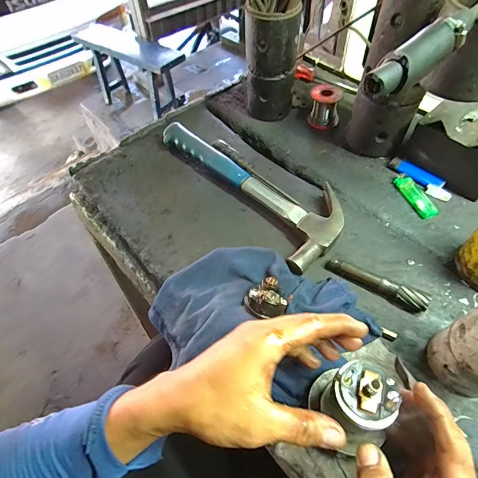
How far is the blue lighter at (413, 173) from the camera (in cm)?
49.3
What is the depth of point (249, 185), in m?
0.482
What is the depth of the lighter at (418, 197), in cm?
47.3
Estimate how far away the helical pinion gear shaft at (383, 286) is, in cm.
39.3
